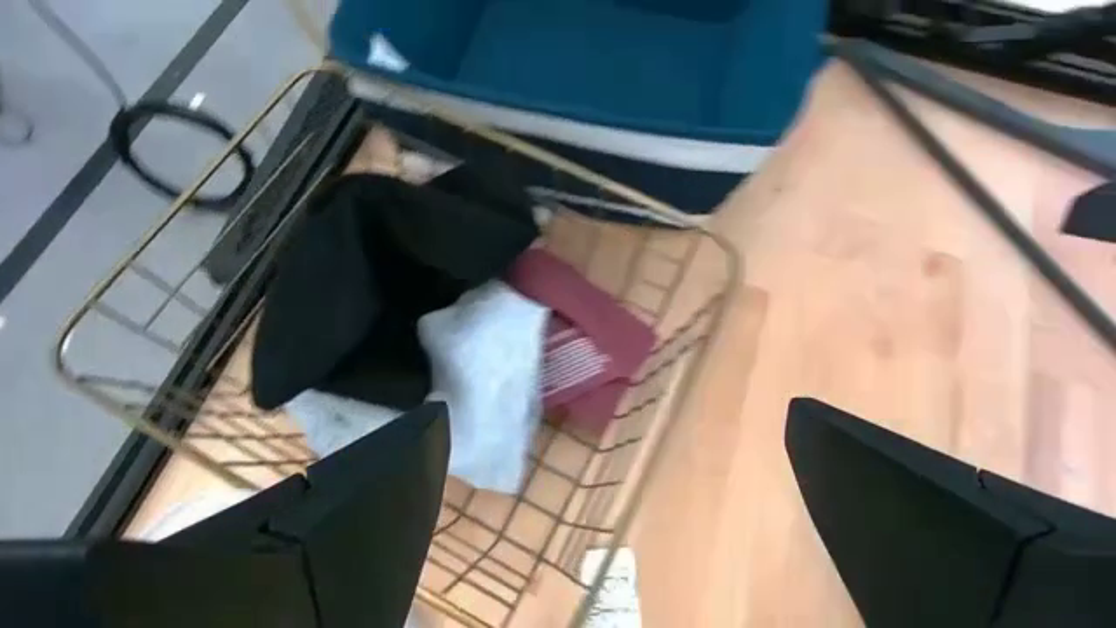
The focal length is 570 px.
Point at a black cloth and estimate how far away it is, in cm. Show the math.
Pixel: (396, 243)
Edge pixels: (306, 388), (458, 168)
Apparent size = sqrt((458 - 306)^2 + (388 - 168)^2) = 267 px
Actual size: about 14.2 cm
Depth = focal length * actual size / apparent size = 570 * 14.2 / 267 = 30.3 cm
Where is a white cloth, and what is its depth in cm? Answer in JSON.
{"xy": [482, 334], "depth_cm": 30.1}
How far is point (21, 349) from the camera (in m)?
1.35
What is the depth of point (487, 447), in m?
0.29
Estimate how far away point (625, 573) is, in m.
0.34
